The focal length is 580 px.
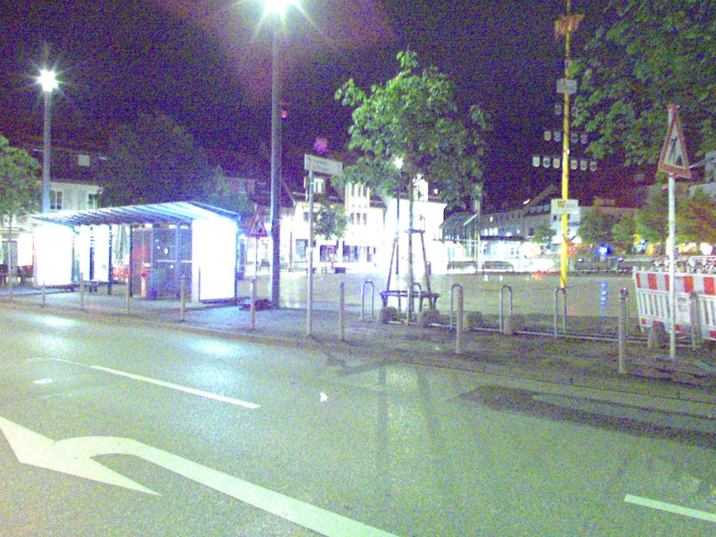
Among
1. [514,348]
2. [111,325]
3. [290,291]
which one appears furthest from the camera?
[290,291]

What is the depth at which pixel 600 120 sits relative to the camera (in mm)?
9676

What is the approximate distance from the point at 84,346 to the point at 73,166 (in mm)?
35062

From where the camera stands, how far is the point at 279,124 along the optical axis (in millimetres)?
13883

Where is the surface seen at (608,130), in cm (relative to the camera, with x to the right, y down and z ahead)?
(390, -212, 962)

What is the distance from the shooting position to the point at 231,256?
48.6 ft

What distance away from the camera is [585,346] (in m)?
8.87

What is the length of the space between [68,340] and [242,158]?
46.1 metres

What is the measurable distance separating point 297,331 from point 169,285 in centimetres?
750

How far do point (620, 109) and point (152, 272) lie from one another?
495 inches

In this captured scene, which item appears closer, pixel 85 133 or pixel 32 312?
pixel 32 312

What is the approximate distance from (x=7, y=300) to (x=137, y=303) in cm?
482

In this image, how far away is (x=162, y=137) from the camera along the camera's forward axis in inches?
1261

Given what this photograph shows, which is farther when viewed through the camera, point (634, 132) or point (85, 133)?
point (85, 133)

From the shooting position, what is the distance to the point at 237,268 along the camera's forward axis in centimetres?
1486

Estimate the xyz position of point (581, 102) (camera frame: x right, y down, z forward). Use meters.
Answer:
(3.61, -2.64, 9.91)

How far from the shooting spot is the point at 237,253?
1517 centimetres

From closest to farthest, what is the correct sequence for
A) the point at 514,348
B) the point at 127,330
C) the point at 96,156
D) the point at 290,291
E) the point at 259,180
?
the point at 514,348 < the point at 127,330 < the point at 290,291 < the point at 96,156 < the point at 259,180

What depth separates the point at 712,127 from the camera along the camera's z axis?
8.58 metres

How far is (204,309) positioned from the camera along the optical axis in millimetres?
14047

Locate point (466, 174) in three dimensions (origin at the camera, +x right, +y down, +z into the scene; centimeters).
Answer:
(211, -181, 1174)

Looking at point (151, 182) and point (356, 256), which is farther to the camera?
point (356, 256)

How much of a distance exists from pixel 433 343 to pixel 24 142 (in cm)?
3743
